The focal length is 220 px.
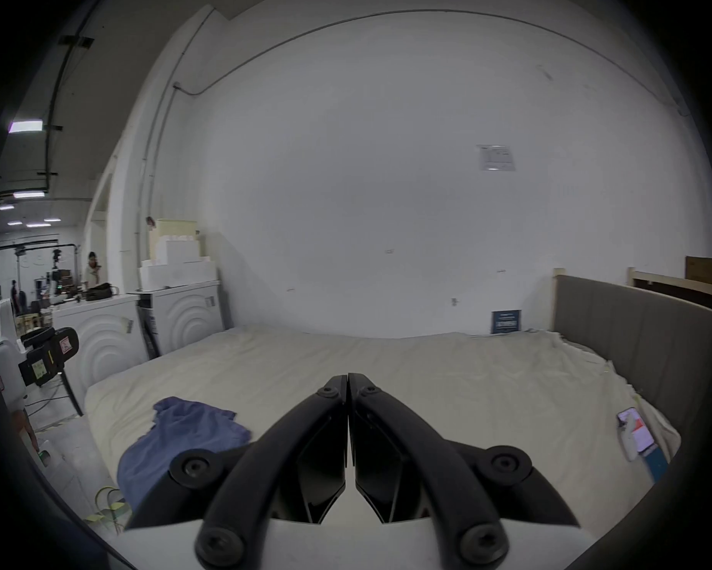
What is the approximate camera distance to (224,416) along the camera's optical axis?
0.466 meters

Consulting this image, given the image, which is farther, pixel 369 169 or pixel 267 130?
pixel 267 130

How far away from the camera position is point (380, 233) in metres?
1.161

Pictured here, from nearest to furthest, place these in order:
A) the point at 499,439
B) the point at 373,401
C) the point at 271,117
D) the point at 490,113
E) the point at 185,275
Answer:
1. the point at 373,401
2. the point at 499,439
3. the point at 490,113
4. the point at 185,275
5. the point at 271,117

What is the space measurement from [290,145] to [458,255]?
1.269 meters

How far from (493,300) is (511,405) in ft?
2.304

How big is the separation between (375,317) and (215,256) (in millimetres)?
1374

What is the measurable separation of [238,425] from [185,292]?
109.6 cm

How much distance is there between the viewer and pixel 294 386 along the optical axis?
67.8 centimetres

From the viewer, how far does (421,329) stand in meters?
1.156

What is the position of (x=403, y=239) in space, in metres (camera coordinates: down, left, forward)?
(-0.244, -0.255, 1.131)

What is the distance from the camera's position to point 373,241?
117.7 centimetres

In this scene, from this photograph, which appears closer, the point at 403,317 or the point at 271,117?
the point at 403,317

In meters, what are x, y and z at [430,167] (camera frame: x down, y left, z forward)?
(-0.637, -0.409, 1.036)

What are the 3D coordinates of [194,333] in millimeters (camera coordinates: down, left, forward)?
(325, 1072, 1166)

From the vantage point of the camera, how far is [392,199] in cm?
111.8

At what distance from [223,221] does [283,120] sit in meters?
0.902

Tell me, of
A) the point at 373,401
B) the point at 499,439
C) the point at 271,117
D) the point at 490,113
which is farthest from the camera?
the point at 271,117

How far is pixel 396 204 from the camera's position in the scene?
3.666 feet

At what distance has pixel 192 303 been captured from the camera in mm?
1181

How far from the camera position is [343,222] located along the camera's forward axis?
1.212 meters

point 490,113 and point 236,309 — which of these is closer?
point 490,113

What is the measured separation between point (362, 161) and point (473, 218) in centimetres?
70.0
